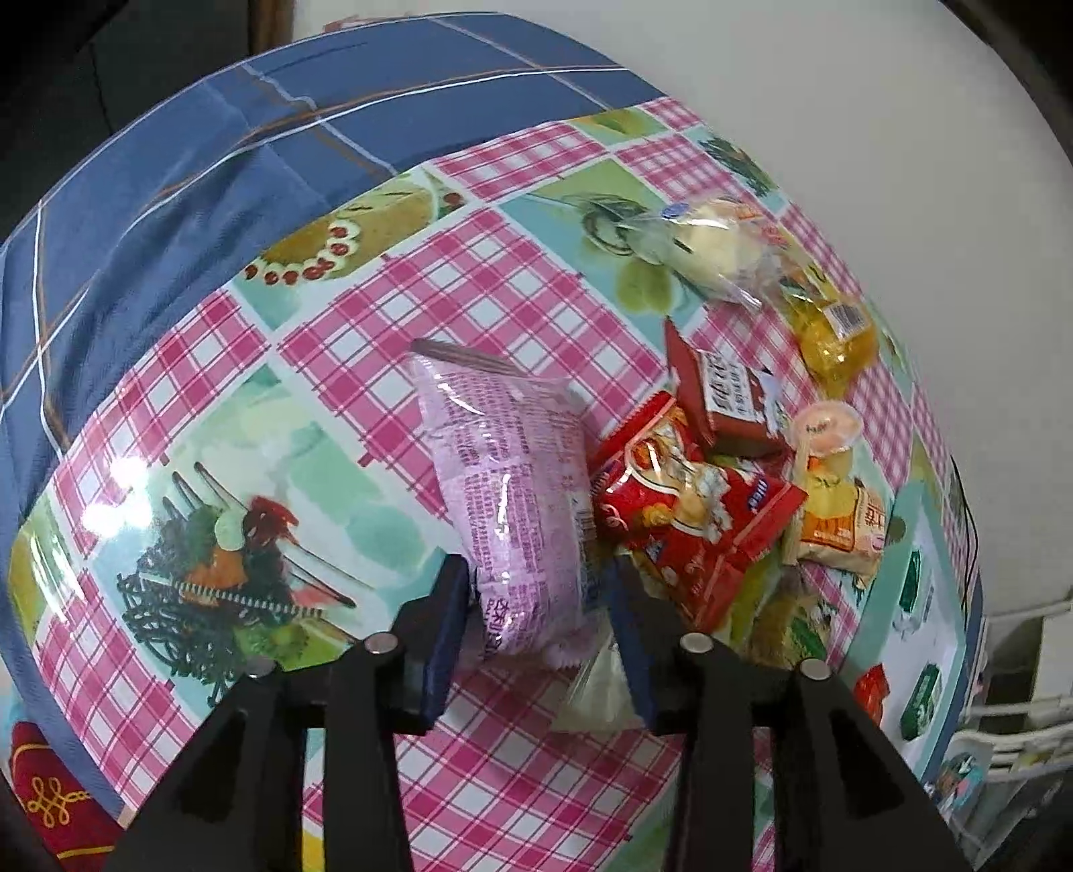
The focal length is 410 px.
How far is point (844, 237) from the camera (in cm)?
29.9
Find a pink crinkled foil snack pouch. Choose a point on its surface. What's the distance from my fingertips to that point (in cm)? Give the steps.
Where the fingertips would meet: pixel (534, 568), depth ≈ 13.1 cm
Pink crinkled foil snack pouch: pixel (504, 437), depth ≈ 10.3 cm
Forward = object depth - fingertip depth = 10.3 - 13.1 = -2.8 cm
Right of the fingertips ≈ -0.7 cm
Down from the fingertips ≈ -4.1 cm
Total distance = sqrt(forward^2 + right^2 + down^2) = sqrt((-2.8)^2 + (-0.7)^2 + (-4.1)^2) = 5.0 cm
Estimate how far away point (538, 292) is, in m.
0.174
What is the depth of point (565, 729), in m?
0.114
